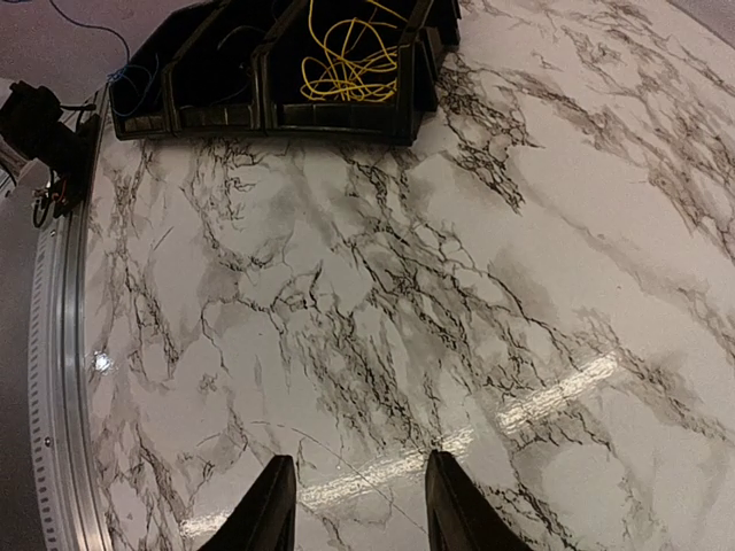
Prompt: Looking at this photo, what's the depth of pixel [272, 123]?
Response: 285 millimeters.

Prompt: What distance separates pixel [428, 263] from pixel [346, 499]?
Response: 148 millimeters.

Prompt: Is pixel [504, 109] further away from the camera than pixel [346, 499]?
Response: Yes.

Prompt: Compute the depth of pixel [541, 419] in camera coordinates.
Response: 183 millimeters.

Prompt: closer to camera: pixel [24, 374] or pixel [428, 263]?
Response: Pixel [428, 263].

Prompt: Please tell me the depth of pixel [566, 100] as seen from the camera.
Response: 255 millimeters.

